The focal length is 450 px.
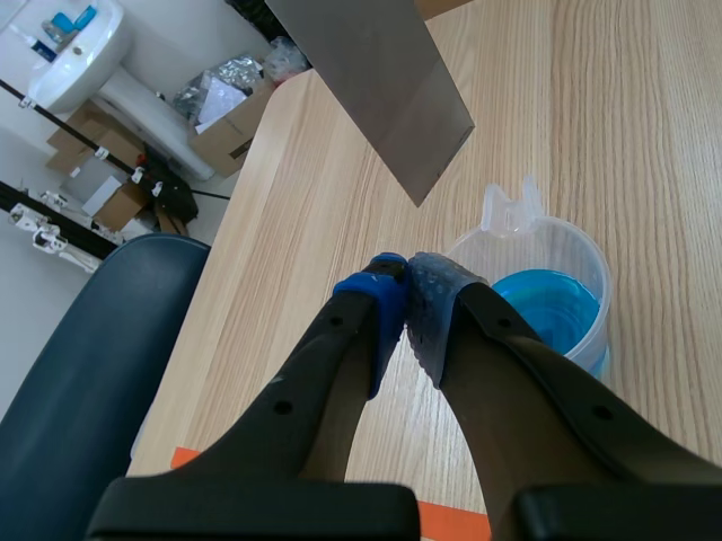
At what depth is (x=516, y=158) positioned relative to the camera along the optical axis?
1.232 ft

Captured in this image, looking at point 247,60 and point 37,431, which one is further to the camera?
point 247,60

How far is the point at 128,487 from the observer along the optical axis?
4.6 cm

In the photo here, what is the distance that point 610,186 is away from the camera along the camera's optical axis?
0.32 m

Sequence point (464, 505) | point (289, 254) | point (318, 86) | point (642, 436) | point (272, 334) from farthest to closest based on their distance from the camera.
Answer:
1. point (318, 86)
2. point (289, 254)
3. point (272, 334)
4. point (464, 505)
5. point (642, 436)

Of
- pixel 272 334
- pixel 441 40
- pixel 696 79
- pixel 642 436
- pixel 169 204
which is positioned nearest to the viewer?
pixel 642 436

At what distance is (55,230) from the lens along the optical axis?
152.7 cm

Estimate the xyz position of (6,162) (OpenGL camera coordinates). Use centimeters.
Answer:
(-156.9, 50.8, -192.1)

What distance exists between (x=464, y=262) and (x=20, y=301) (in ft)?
6.10

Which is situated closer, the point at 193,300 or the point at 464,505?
the point at 464,505

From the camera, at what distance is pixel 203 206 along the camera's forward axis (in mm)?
2249

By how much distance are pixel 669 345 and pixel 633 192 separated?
4.49 inches

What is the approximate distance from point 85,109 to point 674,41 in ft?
7.81

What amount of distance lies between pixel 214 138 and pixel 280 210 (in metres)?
1.88

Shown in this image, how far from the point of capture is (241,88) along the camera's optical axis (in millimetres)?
2203

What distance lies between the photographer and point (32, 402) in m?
0.49

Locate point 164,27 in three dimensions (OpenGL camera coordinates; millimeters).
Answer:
(-955, 1197, -2089)

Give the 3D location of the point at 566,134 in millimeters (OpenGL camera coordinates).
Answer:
(165, 118, -360)

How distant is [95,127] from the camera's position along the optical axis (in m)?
2.11

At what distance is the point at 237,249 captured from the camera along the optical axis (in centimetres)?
52.9

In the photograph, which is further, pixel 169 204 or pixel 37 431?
pixel 169 204

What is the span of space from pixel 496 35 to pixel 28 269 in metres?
1.86

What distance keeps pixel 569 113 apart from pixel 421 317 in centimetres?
33.1
